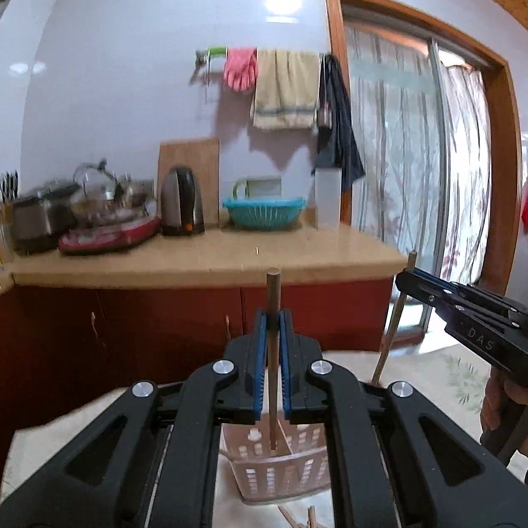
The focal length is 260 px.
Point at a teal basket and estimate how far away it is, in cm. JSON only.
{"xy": [261, 214], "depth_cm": 80.3}
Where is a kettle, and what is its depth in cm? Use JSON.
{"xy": [181, 210], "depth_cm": 75.4}
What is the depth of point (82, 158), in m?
0.897
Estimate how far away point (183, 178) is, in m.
0.728
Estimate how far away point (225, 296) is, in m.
0.548
